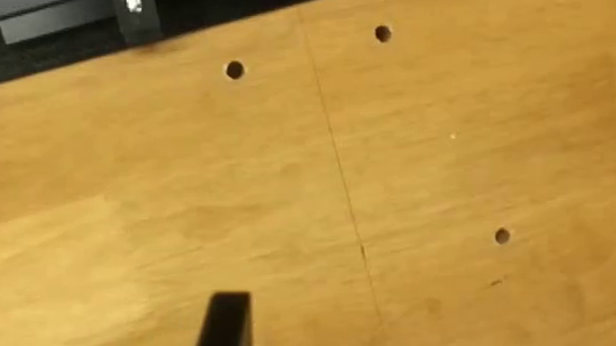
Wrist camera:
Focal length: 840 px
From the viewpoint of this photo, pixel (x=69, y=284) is 45 centimetres away.
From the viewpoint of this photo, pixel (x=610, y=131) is 48 centimetres away.
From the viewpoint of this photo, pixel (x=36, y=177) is 44 centimetres away.
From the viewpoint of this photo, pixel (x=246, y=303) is 15 centimetres away.
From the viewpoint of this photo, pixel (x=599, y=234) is 48 centimetres away.
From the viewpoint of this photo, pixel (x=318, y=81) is 45 centimetres away.
